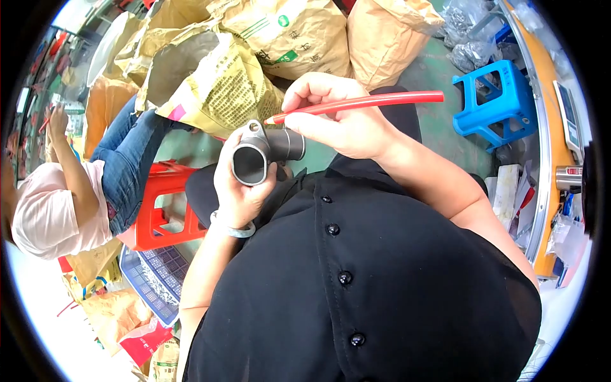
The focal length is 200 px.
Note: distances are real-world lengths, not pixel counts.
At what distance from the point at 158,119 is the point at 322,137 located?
60.3 centimetres

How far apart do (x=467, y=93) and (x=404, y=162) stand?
38.89 inches

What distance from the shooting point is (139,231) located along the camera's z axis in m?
0.560

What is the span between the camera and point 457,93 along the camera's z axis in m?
0.761

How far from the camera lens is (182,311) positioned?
0.234 m

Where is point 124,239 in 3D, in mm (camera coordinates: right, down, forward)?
(-1090, 303, 824)

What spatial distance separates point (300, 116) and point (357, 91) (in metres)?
0.054

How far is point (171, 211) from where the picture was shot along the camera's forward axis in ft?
3.281

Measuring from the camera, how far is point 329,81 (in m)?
0.144

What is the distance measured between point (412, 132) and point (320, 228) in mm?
373

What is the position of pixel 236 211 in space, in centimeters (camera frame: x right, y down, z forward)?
(-7.6, 2.5, 23.0)

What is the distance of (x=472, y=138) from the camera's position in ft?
2.507

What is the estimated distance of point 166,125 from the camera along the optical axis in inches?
20.45

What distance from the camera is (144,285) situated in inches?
33.60

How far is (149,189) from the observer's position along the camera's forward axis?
574mm

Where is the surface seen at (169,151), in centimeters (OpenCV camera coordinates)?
(-80.2, -24.7, 100.3)

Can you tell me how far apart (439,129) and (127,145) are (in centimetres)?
134.9

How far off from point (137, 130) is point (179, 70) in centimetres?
27.8
